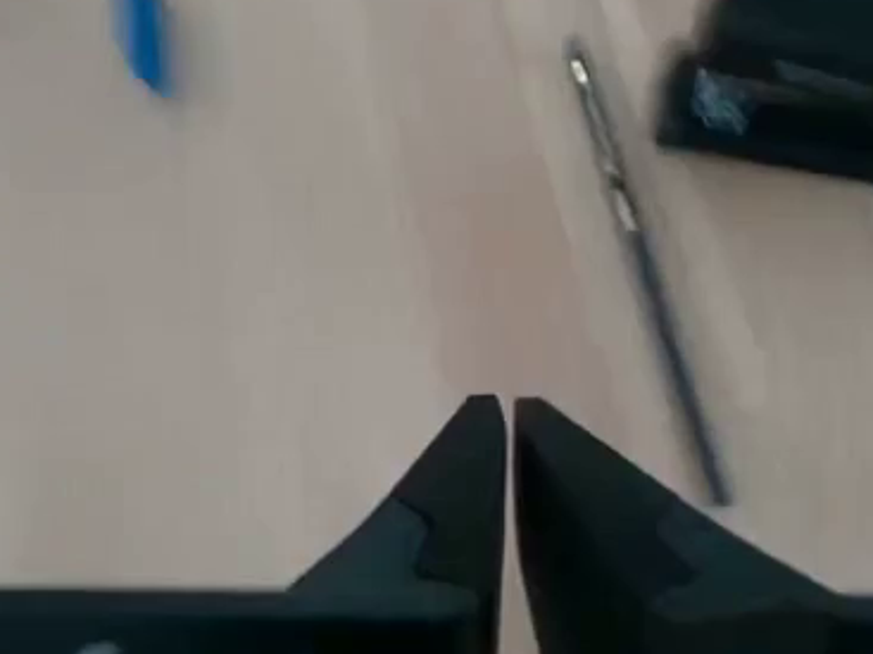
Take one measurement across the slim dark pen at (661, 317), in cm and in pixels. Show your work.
Physical size ≈ 16.5 cm
Opposite edges: (568, 39), (724, 506)
Size in pixels = √((724 - 568)² + (506 - 39)²) = 492 px
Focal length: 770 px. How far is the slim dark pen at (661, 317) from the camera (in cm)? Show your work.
Distance = focal length × physical size / size in pixels = 770 × 16.5 / 492 = 25.8 cm
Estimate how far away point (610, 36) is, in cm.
27.2
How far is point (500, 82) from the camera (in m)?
0.271
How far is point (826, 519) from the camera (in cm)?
21.3
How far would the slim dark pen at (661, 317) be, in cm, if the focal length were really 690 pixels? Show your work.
Distance = focal length × physical size / size in pixels = 690 × 16.5 / 492 = 23.1 cm
